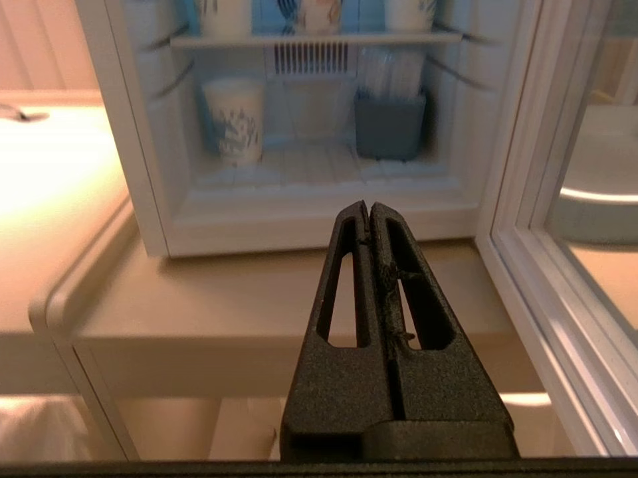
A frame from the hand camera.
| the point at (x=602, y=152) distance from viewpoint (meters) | 0.684 |
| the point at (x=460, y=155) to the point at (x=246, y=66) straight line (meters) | 0.268 |
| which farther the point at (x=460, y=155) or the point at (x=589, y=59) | point at (x=460, y=155) |
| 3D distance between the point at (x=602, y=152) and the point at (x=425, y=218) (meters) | 0.442 |
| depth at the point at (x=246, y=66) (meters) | 0.509 |
